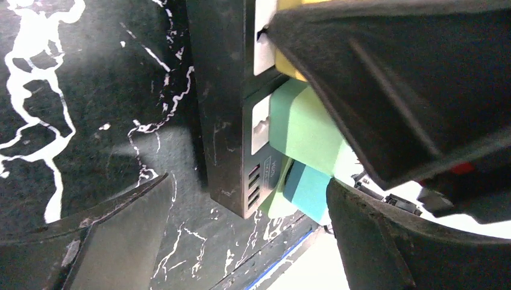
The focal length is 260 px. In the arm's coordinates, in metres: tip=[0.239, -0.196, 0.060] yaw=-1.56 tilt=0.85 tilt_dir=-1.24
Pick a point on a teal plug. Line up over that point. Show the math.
Teal plug: at (307, 191)
Going straight down, the gripper lands at: (235, 171)
Offset right in the image ≈ 0.058 m
Offset up in the image ≈ -0.048 m
Image right, in the arm's axes = (cos(yaw), sin(yaw)) = (cos(-1.56), sin(-1.56)) = (0.011, -1.000)
Image up, in the arm's axes = (-sin(yaw), cos(yaw)) = (1.000, 0.011)
Move = offset right · image right + offset up · image up = 0.058 · (0.011, -1.000) + (-0.048) · (1.000, 0.011) = (-0.047, -0.059) m
Goal = tip + move = (0.239, -0.196) + (-0.047, -0.059) = (0.192, -0.255) m
Length of the move = √((-0.047)² + (-0.059)²) = 0.075 m
Lined up to begin with (within 0.02 m)? 0.075 ≥ 0.02, so no
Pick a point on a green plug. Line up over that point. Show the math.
Green plug: at (301, 133)
Going straight down, the gripper lands at: (235, 171)
Offset right in the image ≈ 0.019 m
Offset up in the image ≈ 0.031 m
Image right, in the arm's axes = (cos(yaw), sin(yaw)) = (cos(-1.56), sin(-1.56)) = (0.011, -1.000)
Image up, in the arm's axes = (-sin(yaw), cos(yaw)) = (1.000, 0.011)
Move = offset right · image right + offset up · image up = 0.019 · (0.011, -1.000) + 0.031 · (1.000, 0.011) = (0.031, -0.019) m
Goal = tip + move = (0.239, -0.196) + (0.031, -0.019) = (0.270, -0.215) m
Length of the move = √(0.031² + (-0.019)²) = 0.036 m
Lined up to begin with (within 0.02 m)? 0.036 ≥ 0.02, so no
